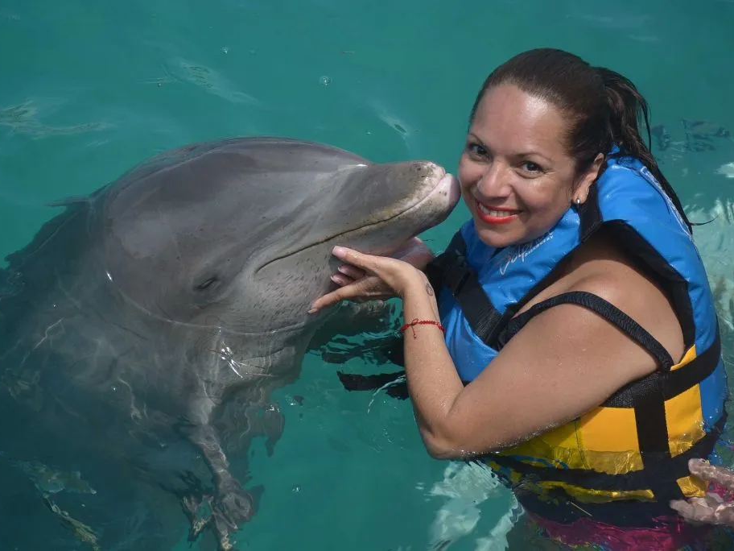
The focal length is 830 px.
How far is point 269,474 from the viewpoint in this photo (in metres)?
5.66

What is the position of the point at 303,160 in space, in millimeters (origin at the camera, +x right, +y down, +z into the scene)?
(-359, -643, 4666)

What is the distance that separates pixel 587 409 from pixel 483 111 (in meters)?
1.48

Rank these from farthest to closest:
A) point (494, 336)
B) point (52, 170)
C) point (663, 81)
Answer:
point (663, 81), point (52, 170), point (494, 336)

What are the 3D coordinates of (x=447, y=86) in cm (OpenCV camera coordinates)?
(89, -207, 914)

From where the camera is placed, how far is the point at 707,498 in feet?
14.6

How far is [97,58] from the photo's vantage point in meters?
8.66

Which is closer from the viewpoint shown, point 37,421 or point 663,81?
point 37,421

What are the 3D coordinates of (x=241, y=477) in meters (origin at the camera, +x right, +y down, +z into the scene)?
(-0.79, 1.27, 5.23)

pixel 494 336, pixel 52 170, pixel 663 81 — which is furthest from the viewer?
pixel 663 81

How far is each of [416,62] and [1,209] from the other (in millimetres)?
4643

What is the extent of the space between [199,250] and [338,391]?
1863 millimetres

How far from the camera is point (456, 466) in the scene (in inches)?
237

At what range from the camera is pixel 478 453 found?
4.07 m

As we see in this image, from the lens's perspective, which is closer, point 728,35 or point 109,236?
point 109,236

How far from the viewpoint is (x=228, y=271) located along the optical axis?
4.66 meters

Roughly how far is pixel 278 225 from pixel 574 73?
175 centimetres

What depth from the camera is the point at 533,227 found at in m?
4.21

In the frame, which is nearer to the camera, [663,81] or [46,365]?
[46,365]

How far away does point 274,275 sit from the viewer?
471 cm

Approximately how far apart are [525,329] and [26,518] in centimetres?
333

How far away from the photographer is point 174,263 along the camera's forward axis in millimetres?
4611

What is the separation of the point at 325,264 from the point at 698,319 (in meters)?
1.98
